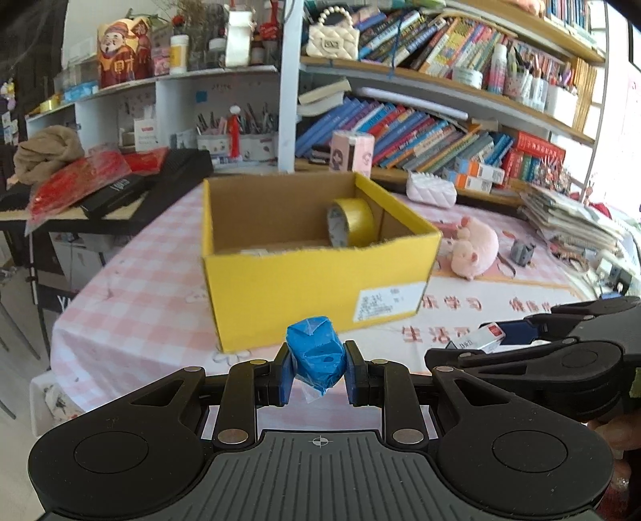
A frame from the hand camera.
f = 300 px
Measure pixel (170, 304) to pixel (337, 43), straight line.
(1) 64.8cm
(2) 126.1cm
(1)
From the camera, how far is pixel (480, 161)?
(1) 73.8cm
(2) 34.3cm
(1)
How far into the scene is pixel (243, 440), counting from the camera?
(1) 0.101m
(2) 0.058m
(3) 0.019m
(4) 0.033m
(2)
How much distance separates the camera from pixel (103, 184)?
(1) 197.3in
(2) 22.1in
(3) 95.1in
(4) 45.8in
(2)
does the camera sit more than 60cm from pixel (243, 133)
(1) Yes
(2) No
(1)
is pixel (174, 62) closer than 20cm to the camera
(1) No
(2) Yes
(1)
